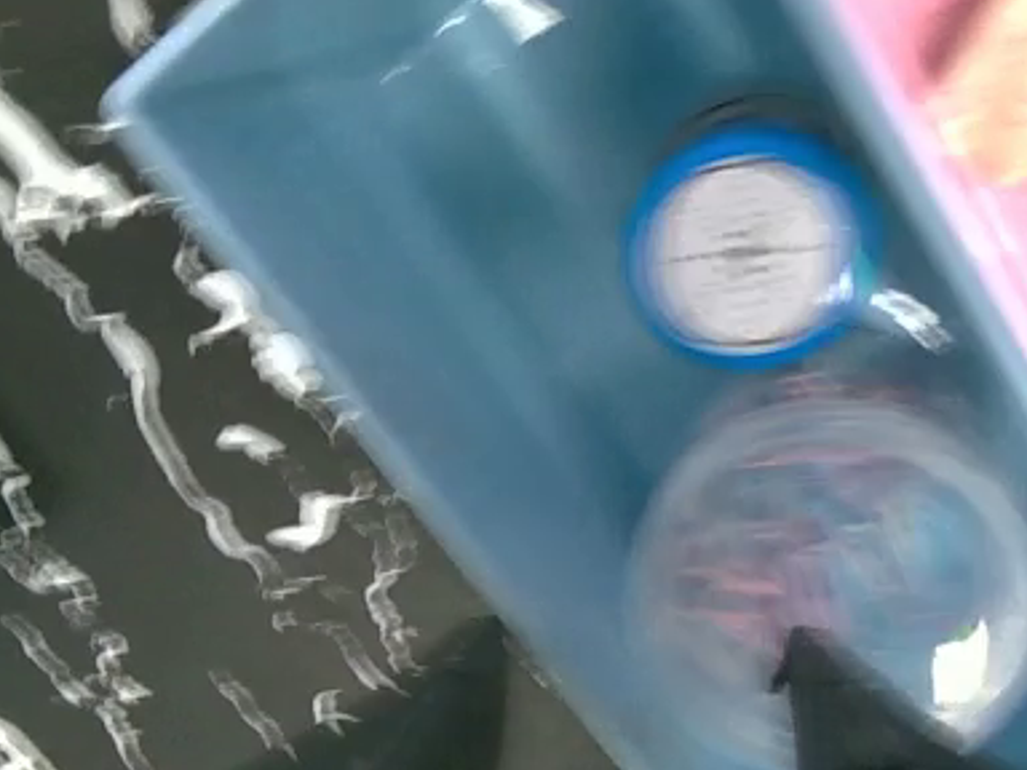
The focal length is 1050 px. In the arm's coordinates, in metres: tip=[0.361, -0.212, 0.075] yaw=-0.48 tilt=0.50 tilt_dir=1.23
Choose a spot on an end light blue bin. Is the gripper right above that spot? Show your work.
End light blue bin: at (423, 169)
Where the gripper would land: (651, 623)
Offset right in the picture ~ -0.046 m
Offset up in the picture ~ 0.060 m
Picture right, in the arm's axes = (cos(yaw), sin(yaw)) = (cos(-0.48), sin(-0.48)) = (0.887, -0.462)
Picture up, in the arm's axes = (-sin(yaw), cos(yaw)) = (0.462, 0.887)
Move = offset right * picture right + offset up * picture up = -0.046 * (0.887, -0.462) + 0.060 * (0.462, 0.887) = (-0.013, 0.074) m
Goal = tip + move = (0.361, -0.212) + (-0.013, 0.074) = (0.348, -0.138) m
Distance to move = sqrt((-0.013)**2 + 0.074**2) = 0.075 m
Lined up (within 0.02 m)? 0.075 >= 0.02, so no
